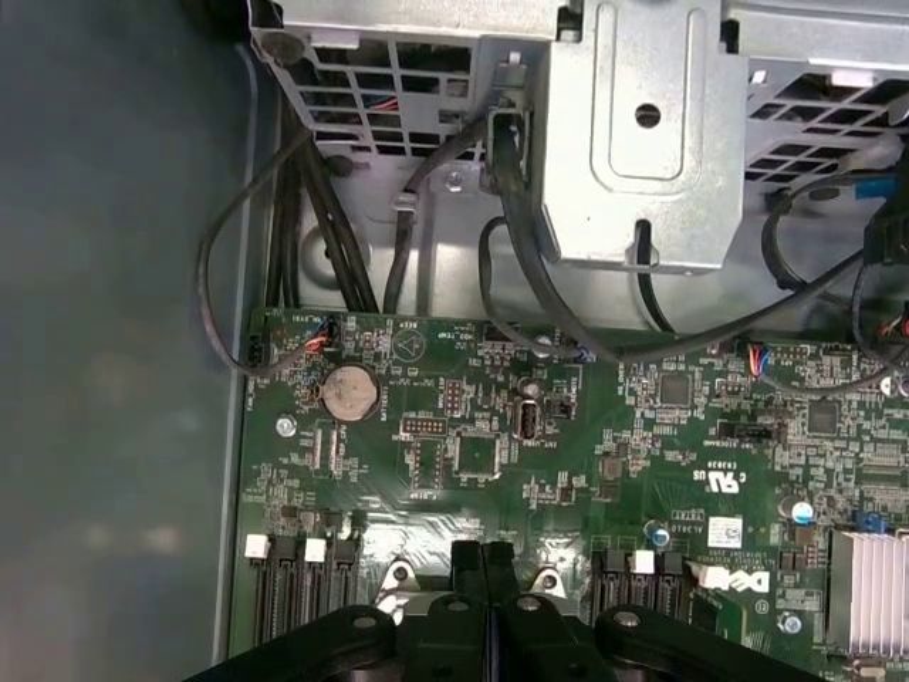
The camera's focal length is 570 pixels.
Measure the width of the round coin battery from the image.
about 0.9 inches
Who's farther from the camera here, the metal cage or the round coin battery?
the round coin battery
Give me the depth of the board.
about 8.4 inches
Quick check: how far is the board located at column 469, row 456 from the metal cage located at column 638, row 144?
about 4.9 inches
